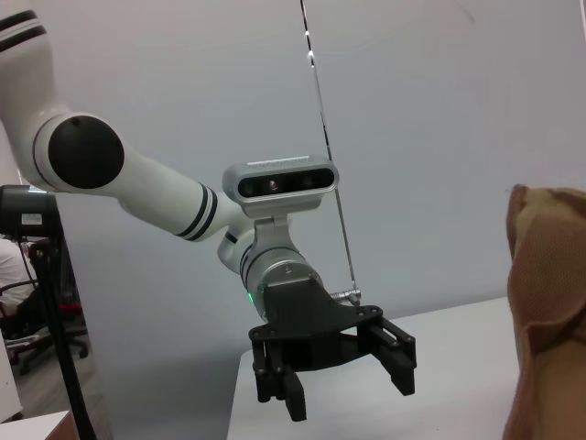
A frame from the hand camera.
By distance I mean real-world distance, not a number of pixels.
Please determine how far apart the spot at (482, 83) and the spot at (157, 346) are. No need to be exact.
Answer:
0.63 metres
Tell me if the spot at (231, 145) is nearer to the camera than 0.4 metres.
Answer:
no
Give me the depth of the spot at (157, 346). No need to be exact.
Answer:
0.85 metres
Let me know the depth of the spot at (346, 388). No need to be exact.
Answer:
0.65 metres
Please give distance of the spot at (189, 323) from the spot at (366, 249). No need to be exact.
Answer:
0.30 metres
